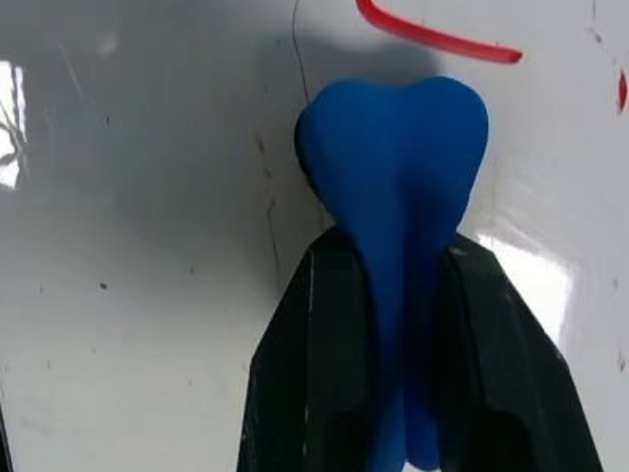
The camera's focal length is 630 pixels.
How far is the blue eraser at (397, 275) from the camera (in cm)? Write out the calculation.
True size ≈ 6.7 cm
Opposite edges: (391, 85), (404, 464)
Size in the image = √((404 − 391)² + (464 − 85)²) = 379 px
Depth = focal length × true size ÷ size in the image = 630 × 6.7 ÷ 379 = 11.1 cm
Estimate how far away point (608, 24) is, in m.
0.130
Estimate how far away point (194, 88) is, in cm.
12.5
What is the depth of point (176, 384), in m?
0.141
